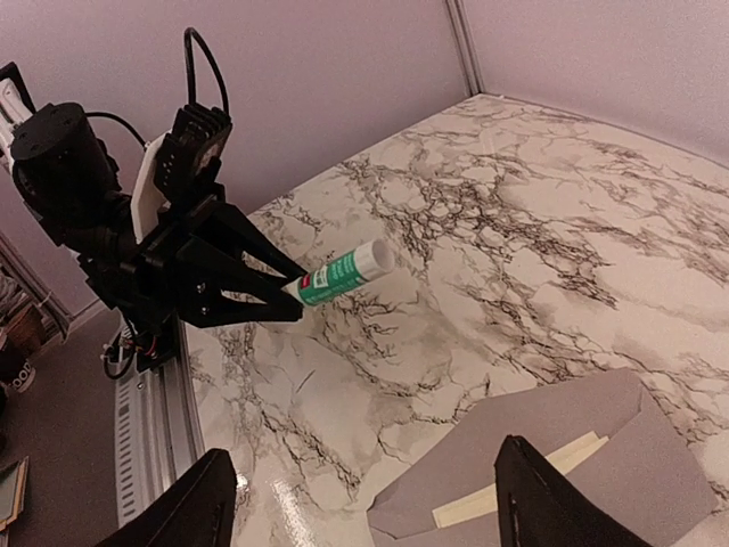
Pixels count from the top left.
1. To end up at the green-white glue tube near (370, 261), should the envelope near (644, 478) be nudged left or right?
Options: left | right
left
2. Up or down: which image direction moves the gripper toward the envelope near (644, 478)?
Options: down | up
down
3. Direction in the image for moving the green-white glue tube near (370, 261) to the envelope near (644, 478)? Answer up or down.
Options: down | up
down
